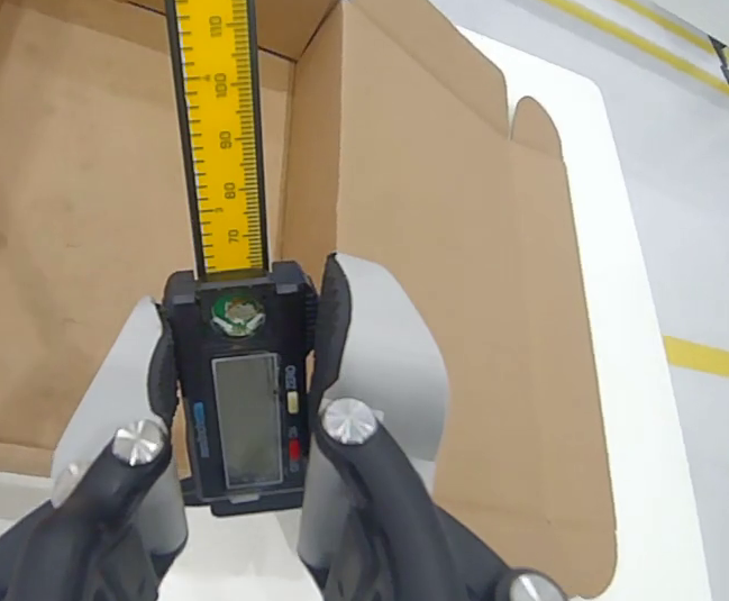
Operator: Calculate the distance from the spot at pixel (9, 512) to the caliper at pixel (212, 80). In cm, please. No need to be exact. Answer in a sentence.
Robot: The actual distance between the spot at pixel (9, 512) and the caliper at pixel (212, 80) is close to 22 centimetres.
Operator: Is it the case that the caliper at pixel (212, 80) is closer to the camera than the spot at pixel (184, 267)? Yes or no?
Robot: yes
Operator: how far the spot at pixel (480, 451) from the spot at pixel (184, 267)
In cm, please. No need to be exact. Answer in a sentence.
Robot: A straight line from the spot at pixel (480, 451) to the spot at pixel (184, 267) would be 20 centimetres long.
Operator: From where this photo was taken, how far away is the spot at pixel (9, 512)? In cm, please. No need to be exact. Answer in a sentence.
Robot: The distance from the camera to the spot at pixel (9, 512) comes out to 21 centimetres.
